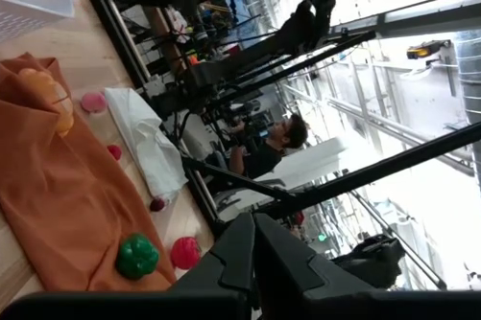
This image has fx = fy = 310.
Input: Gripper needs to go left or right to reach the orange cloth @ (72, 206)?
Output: left
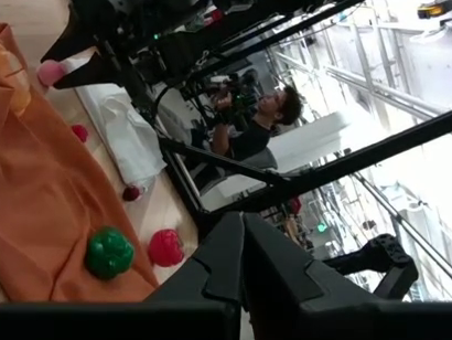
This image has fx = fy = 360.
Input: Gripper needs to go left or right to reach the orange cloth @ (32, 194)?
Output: left
